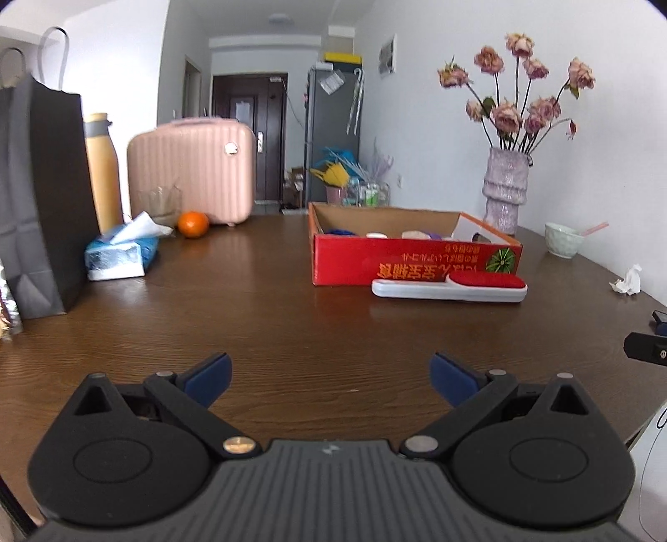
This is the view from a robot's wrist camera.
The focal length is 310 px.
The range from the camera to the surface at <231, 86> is 3984 mm.
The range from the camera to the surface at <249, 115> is 4242 mm.
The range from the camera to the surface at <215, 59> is 3714 mm.
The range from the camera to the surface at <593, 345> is 287 mm.
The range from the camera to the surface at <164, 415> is 73 mm.
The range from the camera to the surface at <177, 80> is 2536 mm.
